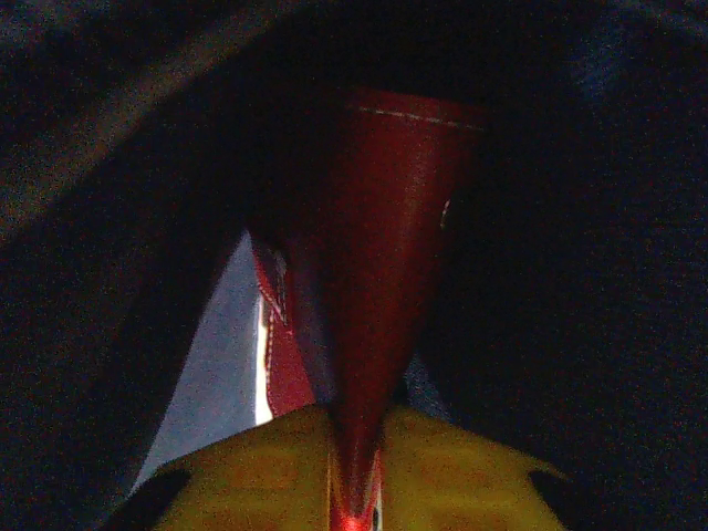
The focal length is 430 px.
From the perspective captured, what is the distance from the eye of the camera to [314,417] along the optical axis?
82mm

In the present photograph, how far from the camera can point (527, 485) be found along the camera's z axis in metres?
0.061

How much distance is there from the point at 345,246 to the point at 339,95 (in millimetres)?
28

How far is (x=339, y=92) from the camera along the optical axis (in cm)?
7.6

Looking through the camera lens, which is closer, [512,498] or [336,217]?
[512,498]

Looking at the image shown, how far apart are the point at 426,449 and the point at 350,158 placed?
0.170 feet

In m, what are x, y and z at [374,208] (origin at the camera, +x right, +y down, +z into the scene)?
(0.003, -0.010, 0.080)

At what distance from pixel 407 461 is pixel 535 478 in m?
0.019

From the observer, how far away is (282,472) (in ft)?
0.214

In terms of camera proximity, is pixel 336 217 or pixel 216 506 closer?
pixel 216 506

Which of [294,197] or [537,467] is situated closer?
[537,467]

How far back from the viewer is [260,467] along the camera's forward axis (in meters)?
0.067

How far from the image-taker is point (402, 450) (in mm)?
70

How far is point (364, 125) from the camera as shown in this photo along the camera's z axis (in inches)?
2.98

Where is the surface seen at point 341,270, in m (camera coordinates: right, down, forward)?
(-0.003, 0.002, 0.086)

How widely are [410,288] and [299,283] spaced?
2.4 centimetres

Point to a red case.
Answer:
(387, 221)

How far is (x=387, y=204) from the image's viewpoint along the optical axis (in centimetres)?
7.9
